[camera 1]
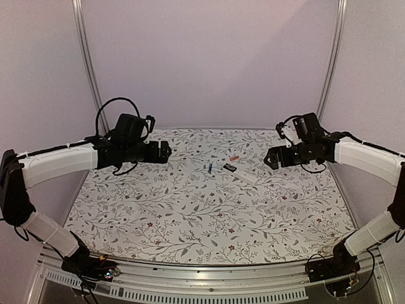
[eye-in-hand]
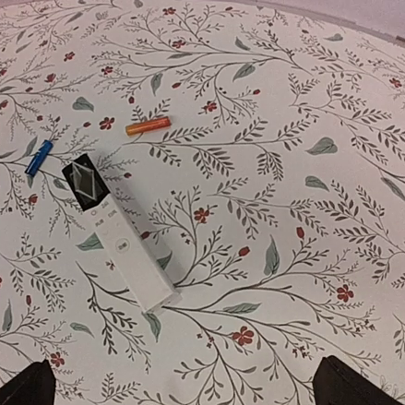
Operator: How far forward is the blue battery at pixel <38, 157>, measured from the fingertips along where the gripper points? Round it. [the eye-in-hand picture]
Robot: 24 cm.
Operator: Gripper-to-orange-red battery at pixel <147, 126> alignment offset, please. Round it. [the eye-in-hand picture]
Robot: 3 cm to the left and 5 cm up.
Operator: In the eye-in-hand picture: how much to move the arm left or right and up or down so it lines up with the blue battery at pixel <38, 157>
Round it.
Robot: 15 cm to the left and 2 cm up.
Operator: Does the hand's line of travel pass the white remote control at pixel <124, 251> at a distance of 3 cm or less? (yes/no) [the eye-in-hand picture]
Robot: No.
